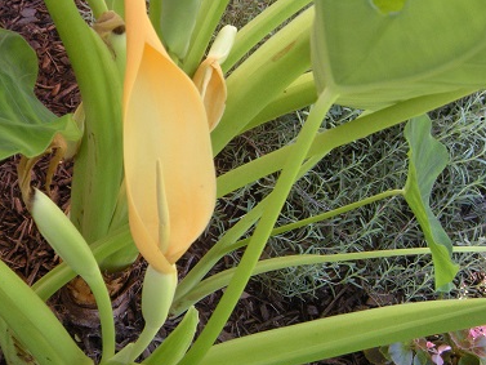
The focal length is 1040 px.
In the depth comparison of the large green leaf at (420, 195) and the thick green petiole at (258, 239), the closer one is the thick green petiole.
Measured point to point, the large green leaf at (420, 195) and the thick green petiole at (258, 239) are 233mm apart.
